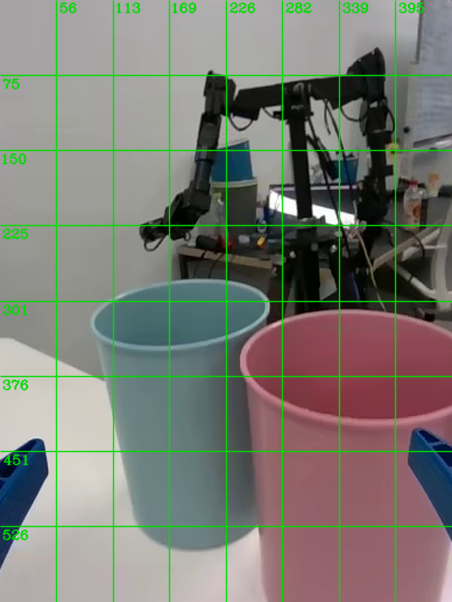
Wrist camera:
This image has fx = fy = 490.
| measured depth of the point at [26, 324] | 1.56 meters. |
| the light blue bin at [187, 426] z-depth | 0.40 meters. |
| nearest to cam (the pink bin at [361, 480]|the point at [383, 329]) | The pink bin at [361, 480]. |
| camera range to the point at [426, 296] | 2.17 meters. |
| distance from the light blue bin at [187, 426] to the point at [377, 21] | 3.40 meters. |
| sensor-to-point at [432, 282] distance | 2.16 meters. |
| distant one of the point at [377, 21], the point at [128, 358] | The point at [377, 21]. |
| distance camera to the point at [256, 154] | 2.35 meters. |
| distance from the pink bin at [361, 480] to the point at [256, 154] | 2.23 meters. |
